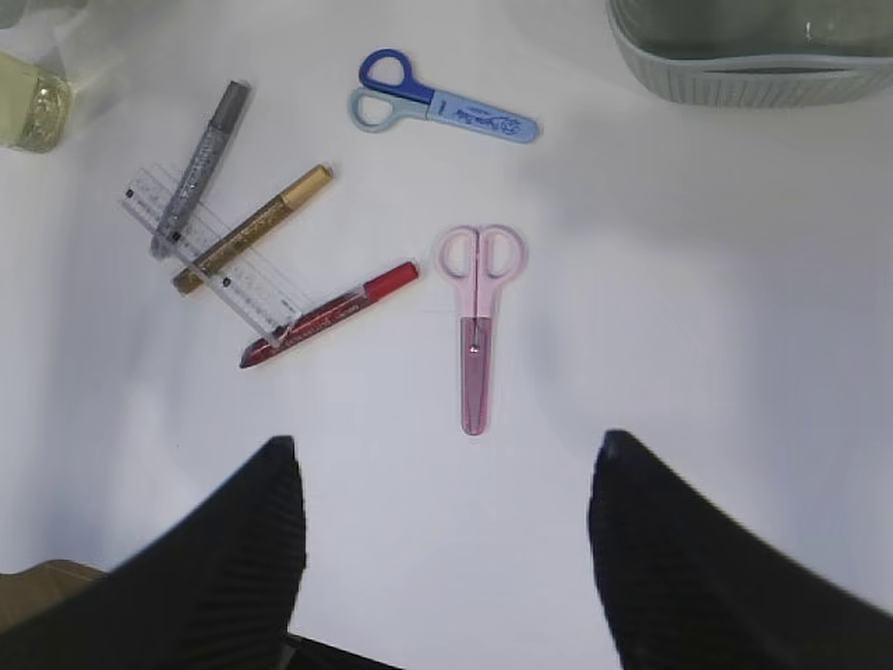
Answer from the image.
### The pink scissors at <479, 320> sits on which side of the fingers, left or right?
right

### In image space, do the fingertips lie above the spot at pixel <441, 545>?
yes

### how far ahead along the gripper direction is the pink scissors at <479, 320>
about 0.265 m

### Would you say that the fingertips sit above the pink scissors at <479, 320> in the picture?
no

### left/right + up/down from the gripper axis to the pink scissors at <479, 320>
right 0.026 m, then down 0.100 m

